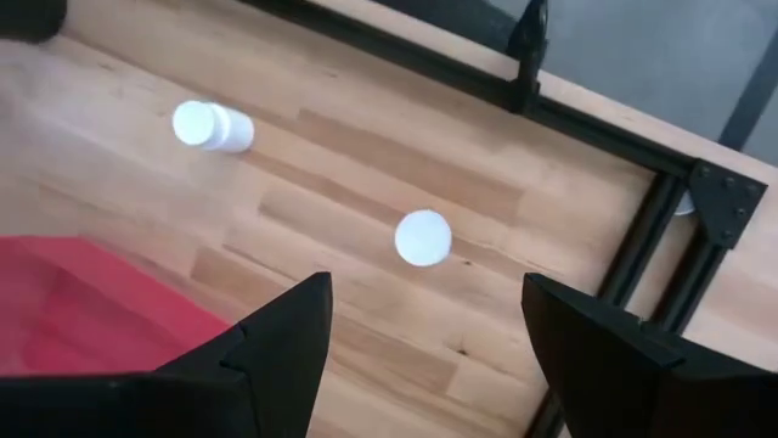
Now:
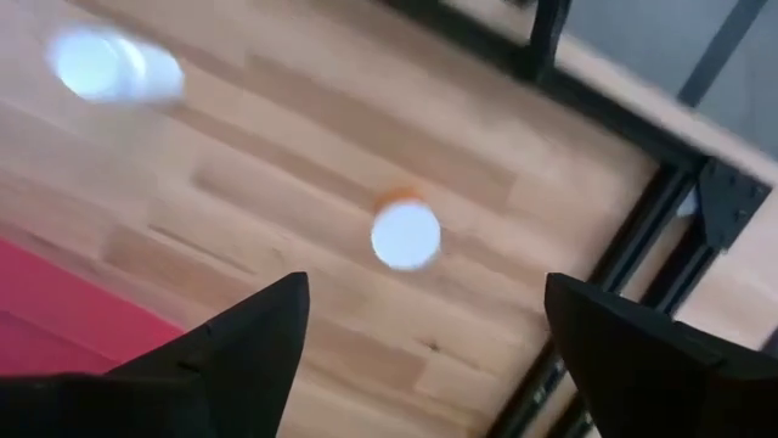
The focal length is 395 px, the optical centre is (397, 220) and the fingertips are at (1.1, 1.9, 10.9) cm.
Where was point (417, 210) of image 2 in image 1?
[431, 220]
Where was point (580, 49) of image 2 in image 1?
[563, 83]
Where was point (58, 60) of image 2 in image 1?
[176, 122]
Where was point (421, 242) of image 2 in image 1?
[434, 245]
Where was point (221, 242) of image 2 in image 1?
[278, 259]
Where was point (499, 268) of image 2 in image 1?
[514, 275]
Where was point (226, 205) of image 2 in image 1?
[283, 228]
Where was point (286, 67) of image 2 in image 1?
[327, 117]
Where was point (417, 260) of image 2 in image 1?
[432, 262]
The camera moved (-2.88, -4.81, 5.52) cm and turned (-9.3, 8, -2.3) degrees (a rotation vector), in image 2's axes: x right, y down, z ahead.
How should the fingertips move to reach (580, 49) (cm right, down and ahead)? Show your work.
Same point in image 1: (563, 83)
Lens distortion: small
Without the rotation = (563, 83) rotated by (9.3, -8, 2.3) degrees = (517, 21)
Shift in x = 517 - 580 = -63 px
Pixels from centre = 517 - 397 = 120 px
Depth = (focal length · move right - pixels from centre · move ahead) / shift = (395 · (-2.88) - 120 · 5.52) / (-63) = (-1137.6 - 662.4) / (-63) = -1800 / (-63) = 28.6 cm
Right of the camera ≈ 13.4 cm
Down from the camera ≈ -12.6 cm
Offset = (right, down, depth) - fingertips = (13.4, -12.6, 28.6) - (1.1, 1.9, 10.9) = (12.3, -14.5, 17.7) cm
Between the fingers? no
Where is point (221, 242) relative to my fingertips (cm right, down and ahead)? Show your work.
Same point in image 1: (278, 259)
Lens distortion: small
Without the rotation = (278, 259) rotated by (9.3, -8, 2.3) degrees = (215, 189)
Shift in y = 189 - 242 = -53 px
Pixels from centre = 189 - 220 = -31 px
Depth = (focal length · move down - pixels from centre · move ahead) / shift = (395 · (-4.81) - (-31) · 5.52) / (-53) = (-1899.95 - (-171.12)) / (-53) = -1728.83 / (-53) = 32.6 cm
Right of the camera = (x - centre x) · depth / focal length = (221 - 397) · 32.6 / 395 = -14.5 cm
Down from the camera = (y - centre y) · depth / focal length = (242 - 220) · 32.6 / 395 = 1.8 cm
Offset = (right, down, depth) - fingertips = (-14.5, 1.8, 32.6) - (1.1, 1.9, 10.9) = (-15.6, -0.1, 21.7) cm
Between the fingers? no
